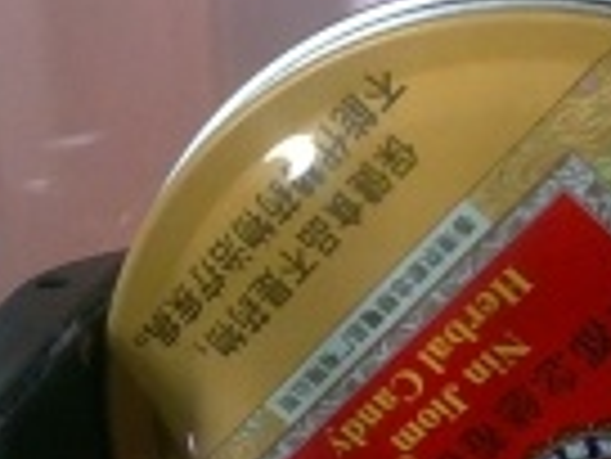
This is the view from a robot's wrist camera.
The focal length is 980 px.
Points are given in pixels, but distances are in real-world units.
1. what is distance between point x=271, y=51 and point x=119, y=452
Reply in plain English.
roughly 0.170 meters
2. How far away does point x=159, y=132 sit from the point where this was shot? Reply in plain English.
0.257 meters.
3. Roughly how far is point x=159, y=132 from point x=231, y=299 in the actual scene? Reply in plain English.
They're about 0.181 meters apart.
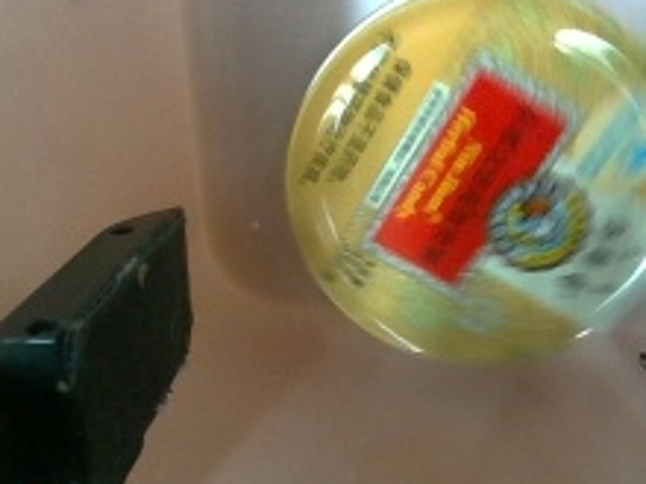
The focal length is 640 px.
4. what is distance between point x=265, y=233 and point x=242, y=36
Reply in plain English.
roughly 0.046 meters
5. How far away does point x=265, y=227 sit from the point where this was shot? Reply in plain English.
0.153 meters.
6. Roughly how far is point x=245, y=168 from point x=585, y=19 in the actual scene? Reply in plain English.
They're about 0.078 meters apart.
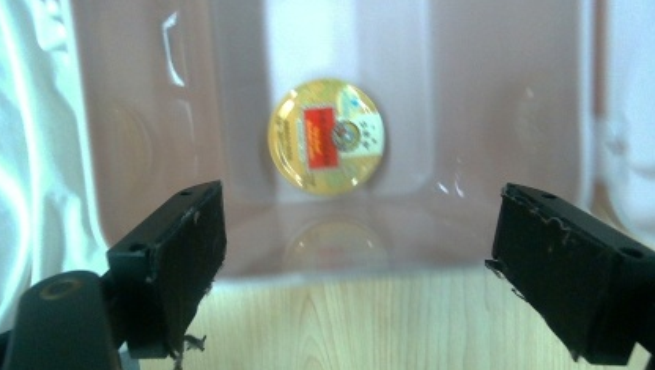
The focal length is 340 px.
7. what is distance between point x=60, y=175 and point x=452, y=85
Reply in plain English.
roughly 0.271 meters
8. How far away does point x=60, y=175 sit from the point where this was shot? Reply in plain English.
0.230 meters.
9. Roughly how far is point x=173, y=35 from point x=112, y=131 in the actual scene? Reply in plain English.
They're about 0.076 meters apart.
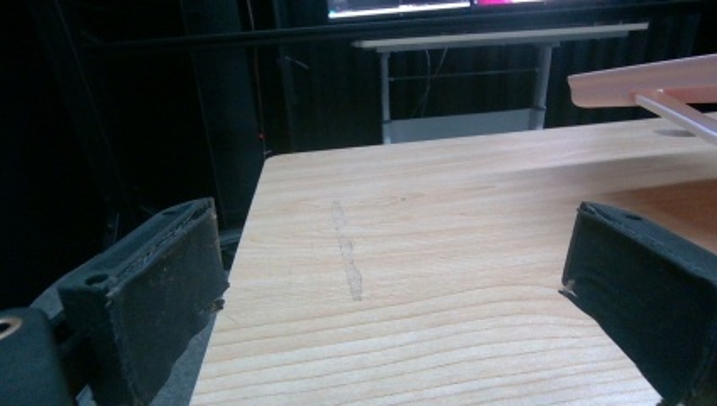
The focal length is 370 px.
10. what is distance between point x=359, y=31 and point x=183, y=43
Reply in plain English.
roughly 0.349 meters
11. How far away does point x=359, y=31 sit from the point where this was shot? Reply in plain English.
0.730 meters.
